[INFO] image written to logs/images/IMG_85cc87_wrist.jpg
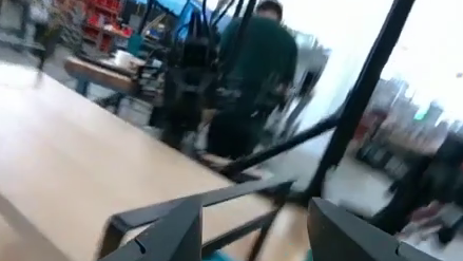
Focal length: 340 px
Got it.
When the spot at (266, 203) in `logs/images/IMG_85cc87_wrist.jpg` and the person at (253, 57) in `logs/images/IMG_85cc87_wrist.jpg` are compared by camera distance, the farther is the person at (253, 57) in `logs/images/IMG_85cc87_wrist.jpg`.
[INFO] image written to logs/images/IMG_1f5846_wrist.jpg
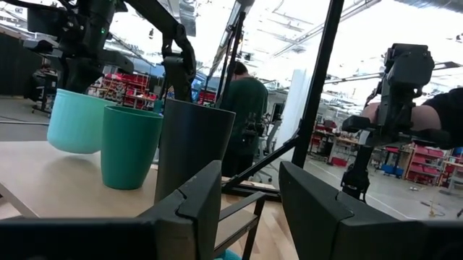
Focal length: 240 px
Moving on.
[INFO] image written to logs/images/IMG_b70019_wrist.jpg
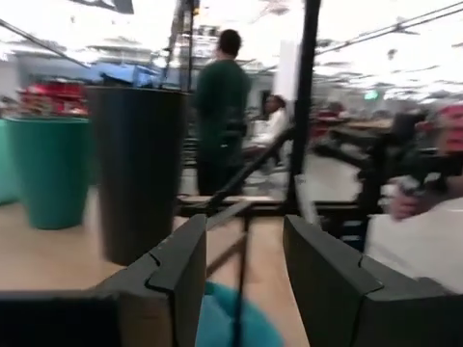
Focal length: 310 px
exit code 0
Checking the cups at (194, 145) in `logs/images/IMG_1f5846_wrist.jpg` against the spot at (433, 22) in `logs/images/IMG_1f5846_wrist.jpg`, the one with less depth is the cups at (194, 145) in `logs/images/IMG_1f5846_wrist.jpg`.
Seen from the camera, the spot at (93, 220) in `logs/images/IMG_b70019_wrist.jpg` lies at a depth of 33 centimeters.
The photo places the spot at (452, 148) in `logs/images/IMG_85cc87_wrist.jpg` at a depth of 78 centimeters.
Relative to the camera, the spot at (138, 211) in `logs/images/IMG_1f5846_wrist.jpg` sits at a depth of 26 centimeters.
